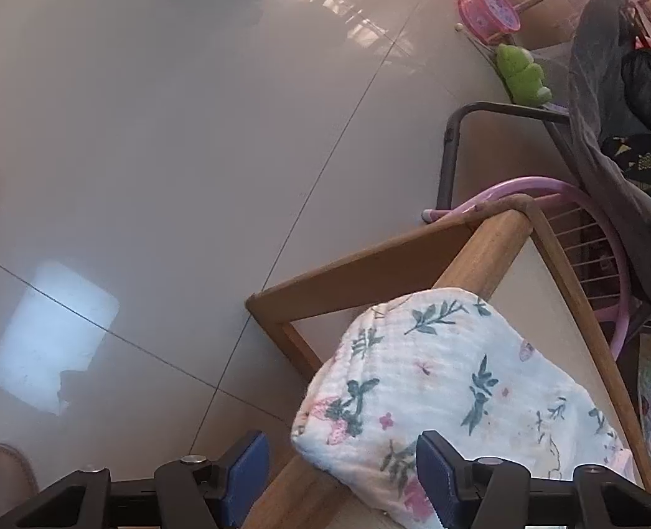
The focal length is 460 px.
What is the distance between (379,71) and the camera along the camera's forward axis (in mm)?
916

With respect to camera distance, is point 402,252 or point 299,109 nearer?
point 402,252

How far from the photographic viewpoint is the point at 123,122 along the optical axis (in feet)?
2.035

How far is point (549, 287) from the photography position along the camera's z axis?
278 mm

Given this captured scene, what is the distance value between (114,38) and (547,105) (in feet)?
3.403

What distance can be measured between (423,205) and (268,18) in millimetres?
473

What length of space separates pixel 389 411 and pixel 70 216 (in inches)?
21.24

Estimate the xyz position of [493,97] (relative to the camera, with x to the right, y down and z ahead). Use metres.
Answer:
(0.433, -0.452, 1.121)

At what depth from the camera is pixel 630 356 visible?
1.011 m

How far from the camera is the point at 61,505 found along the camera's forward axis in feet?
0.243

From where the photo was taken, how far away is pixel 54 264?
0.529 metres

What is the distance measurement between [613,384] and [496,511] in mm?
296

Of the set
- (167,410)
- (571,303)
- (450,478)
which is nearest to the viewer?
(450,478)

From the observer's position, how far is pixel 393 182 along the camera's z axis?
85.1cm

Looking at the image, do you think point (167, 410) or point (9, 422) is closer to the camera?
point (9, 422)

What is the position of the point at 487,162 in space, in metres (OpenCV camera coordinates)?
(0.364, -0.240, 1.003)

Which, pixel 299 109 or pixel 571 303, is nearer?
pixel 571 303

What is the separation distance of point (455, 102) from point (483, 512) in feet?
3.550

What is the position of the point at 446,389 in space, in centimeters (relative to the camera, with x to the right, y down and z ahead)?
(5.3, 5.4, 19.4)

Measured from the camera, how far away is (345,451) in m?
0.165

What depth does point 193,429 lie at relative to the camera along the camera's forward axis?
566mm

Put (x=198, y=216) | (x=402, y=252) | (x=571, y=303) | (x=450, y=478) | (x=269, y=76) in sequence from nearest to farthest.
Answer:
(x=450, y=478), (x=571, y=303), (x=402, y=252), (x=198, y=216), (x=269, y=76)

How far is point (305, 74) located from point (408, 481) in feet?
2.564
